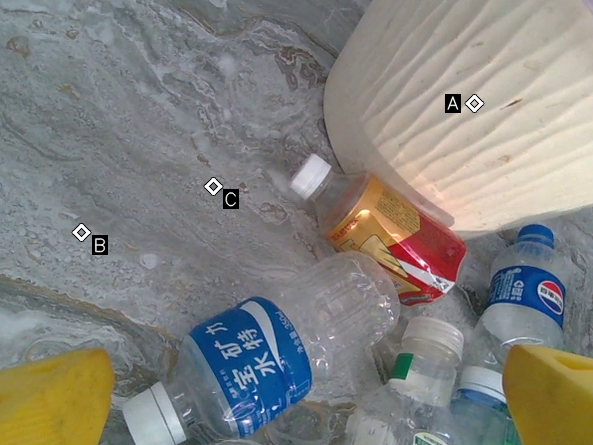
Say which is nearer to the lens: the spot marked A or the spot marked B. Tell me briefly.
Going with the spot marked A.
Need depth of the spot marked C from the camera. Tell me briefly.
28.0 cm from the camera.
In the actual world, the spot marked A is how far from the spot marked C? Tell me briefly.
About 17.5 cm, straight-line.
